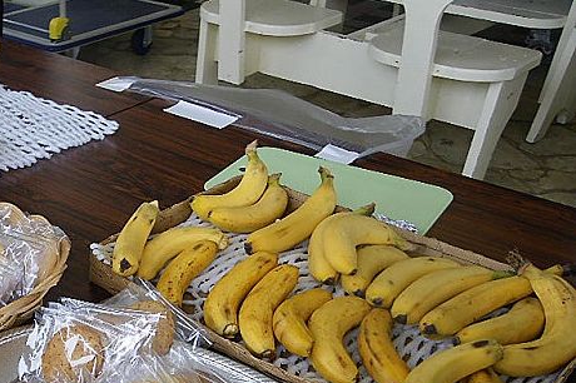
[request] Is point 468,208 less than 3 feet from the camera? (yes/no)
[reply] No.
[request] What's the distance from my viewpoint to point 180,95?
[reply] 6.9 feet.
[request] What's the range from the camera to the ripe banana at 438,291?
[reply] 4.5 feet.
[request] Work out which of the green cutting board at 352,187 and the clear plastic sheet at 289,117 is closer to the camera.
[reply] The green cutting board.
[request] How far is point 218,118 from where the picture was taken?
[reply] 6.6 feet.
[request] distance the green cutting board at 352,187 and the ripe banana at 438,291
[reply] 1.3 feet.
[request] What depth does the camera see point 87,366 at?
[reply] 4.1 feet.
